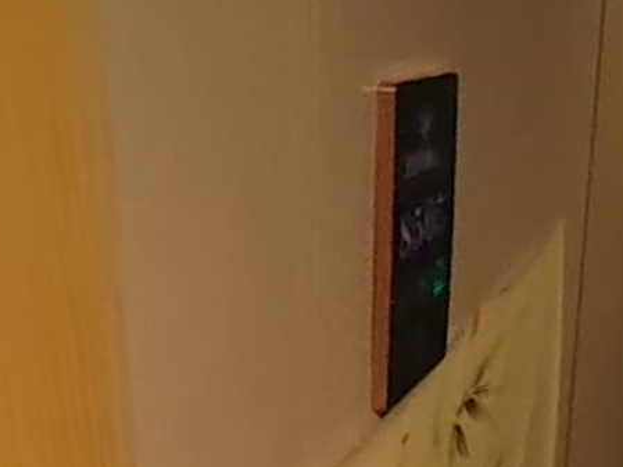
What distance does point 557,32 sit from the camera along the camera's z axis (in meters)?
1.17

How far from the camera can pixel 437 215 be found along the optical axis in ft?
2.01

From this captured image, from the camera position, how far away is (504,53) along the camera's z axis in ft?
4.20

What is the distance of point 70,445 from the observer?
29.2 centimetres

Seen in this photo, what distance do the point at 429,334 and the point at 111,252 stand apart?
38.3cm

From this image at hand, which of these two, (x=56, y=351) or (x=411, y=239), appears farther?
(x=411, y=239)

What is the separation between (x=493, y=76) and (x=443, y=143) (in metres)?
0.77

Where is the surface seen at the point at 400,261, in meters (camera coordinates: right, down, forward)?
(0.060, 0.019, 0.567)

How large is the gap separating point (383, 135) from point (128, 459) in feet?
0.94

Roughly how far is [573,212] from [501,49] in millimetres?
279

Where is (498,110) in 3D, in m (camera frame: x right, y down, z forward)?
(0.297, -0.198, 1.330)

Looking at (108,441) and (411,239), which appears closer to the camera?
(108,441)

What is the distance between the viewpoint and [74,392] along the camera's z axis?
291 millimetres

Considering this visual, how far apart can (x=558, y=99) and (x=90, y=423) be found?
1.01 m

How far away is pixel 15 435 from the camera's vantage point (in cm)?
27.3

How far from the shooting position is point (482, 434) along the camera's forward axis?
2.734 feet

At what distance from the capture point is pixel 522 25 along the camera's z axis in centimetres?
124.8

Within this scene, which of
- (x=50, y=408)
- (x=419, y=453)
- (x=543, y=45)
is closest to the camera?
(x=50, y=408)

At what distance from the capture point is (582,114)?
113.2 cm

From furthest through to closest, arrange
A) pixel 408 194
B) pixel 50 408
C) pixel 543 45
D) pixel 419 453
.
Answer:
pixel 543 45 → pixel 419 453 → pixel 408 194 → pixel 50 408

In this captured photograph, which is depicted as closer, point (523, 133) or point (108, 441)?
point (108, 441)

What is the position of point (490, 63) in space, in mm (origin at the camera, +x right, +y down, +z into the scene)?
(282, -271, 1317)

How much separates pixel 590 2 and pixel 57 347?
982mm
